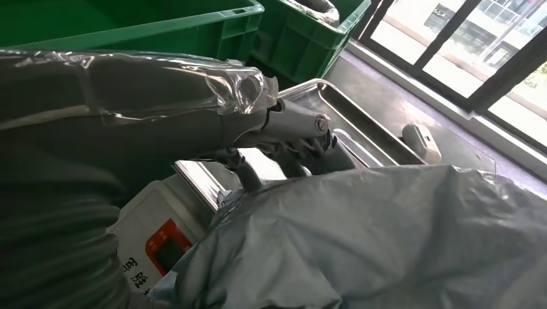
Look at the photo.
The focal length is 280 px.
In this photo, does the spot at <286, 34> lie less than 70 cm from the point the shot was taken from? yes
